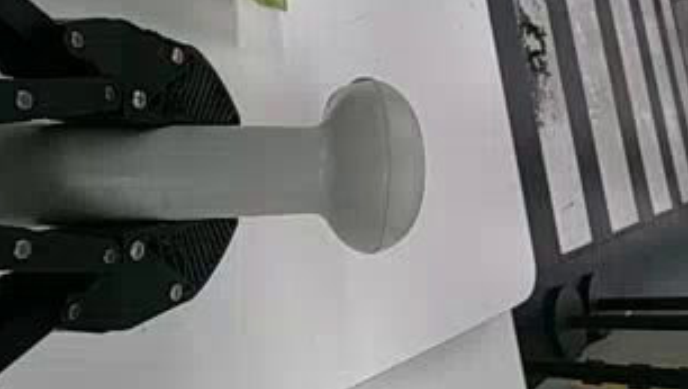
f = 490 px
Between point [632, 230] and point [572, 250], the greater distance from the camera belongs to point [632, 230].
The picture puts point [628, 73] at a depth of 346 centimeters.
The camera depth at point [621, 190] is 296 centimeters.
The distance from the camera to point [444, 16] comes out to 47 centimeters.
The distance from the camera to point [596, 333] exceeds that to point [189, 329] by 209 centimeters.
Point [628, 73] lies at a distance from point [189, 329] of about 402 centimeters.
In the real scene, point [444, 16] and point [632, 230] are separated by 312 centimeters, point to point.
